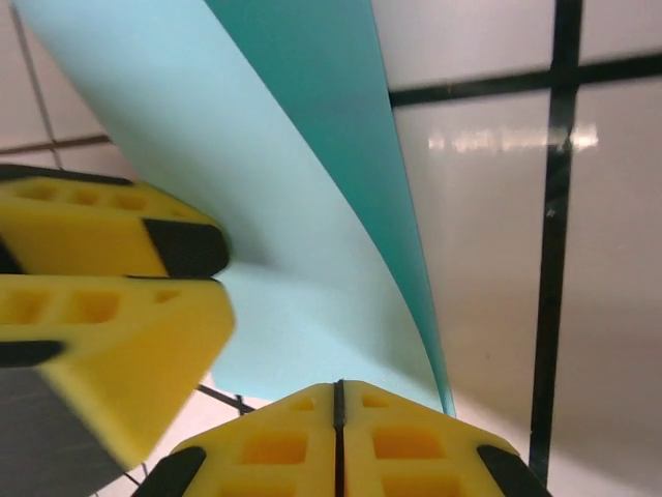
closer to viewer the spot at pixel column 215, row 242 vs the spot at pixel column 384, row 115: spot at pixel column 384, row 115
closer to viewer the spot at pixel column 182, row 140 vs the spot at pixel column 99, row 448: spot at pixel column 99, row 448
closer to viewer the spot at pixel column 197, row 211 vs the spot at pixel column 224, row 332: spot at pixel column 224, row 332
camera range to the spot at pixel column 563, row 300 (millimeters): 76
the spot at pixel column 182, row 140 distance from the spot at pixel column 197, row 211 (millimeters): 22
